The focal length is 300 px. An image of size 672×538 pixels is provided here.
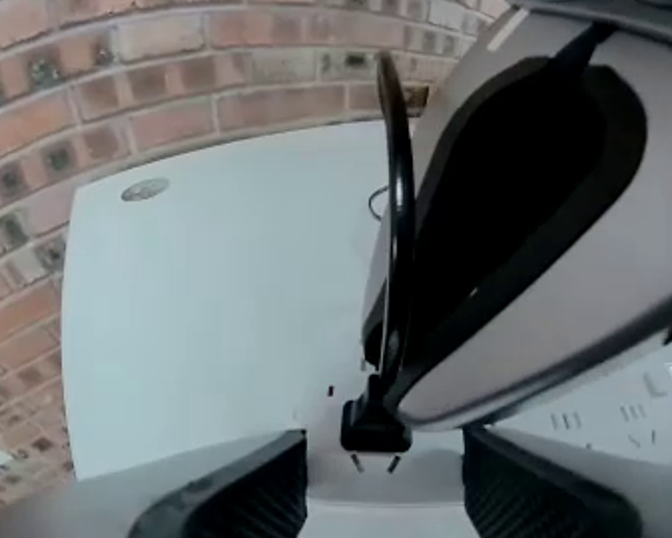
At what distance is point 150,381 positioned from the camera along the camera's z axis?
0.153m

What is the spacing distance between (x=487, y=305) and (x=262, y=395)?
0.408ft

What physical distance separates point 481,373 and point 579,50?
0.306 ft

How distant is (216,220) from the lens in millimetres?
278

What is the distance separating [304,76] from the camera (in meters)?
0.457

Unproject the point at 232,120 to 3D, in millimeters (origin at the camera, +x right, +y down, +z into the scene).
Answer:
(-162, -226, 438)

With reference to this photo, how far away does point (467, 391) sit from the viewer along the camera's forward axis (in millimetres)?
66

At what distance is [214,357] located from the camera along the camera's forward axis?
16.6 centimetres

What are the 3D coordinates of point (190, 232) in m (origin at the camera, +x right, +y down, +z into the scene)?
(-0.131, -0.034, 0.264)

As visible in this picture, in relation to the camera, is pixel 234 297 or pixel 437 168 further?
pixel 234 297

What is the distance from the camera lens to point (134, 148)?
37.8 cm

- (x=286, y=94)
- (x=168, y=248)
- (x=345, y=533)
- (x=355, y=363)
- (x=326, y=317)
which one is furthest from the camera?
(x=286, y=94)

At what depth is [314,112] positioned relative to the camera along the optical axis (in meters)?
0.507

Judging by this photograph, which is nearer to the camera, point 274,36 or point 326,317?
point 326,317

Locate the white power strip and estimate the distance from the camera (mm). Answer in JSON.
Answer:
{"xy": [641, 417], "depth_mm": 96}

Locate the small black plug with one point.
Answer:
[375, 429]

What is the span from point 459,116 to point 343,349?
0.130 m

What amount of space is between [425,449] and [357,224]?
0.651 ft

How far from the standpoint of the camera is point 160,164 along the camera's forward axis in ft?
1.293
